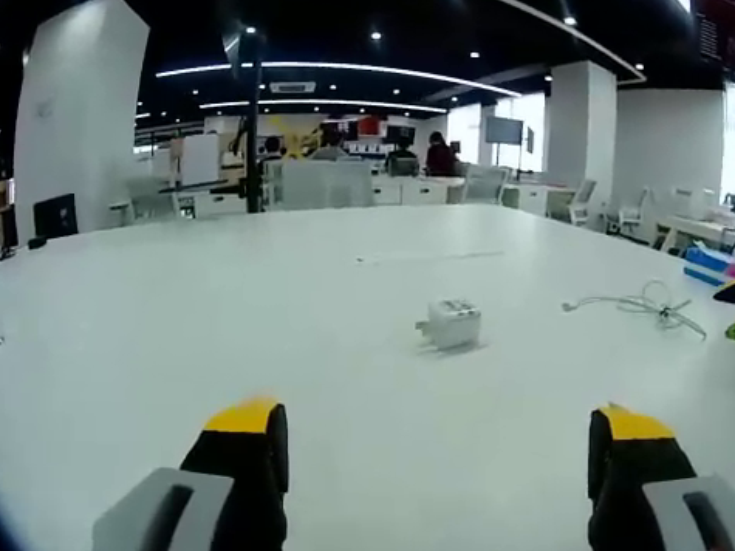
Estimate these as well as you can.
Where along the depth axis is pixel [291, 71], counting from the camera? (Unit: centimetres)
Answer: 492.5
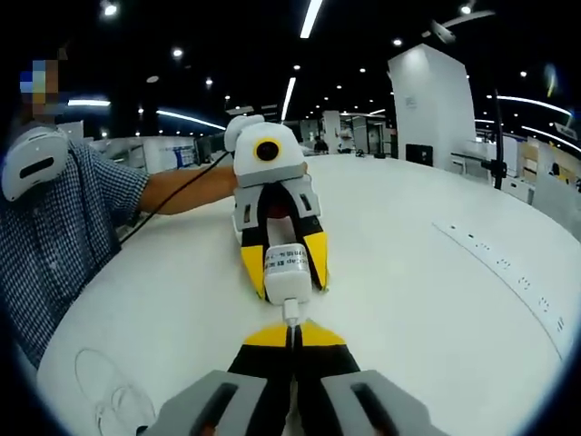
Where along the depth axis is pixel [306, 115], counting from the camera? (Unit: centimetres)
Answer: 591.8
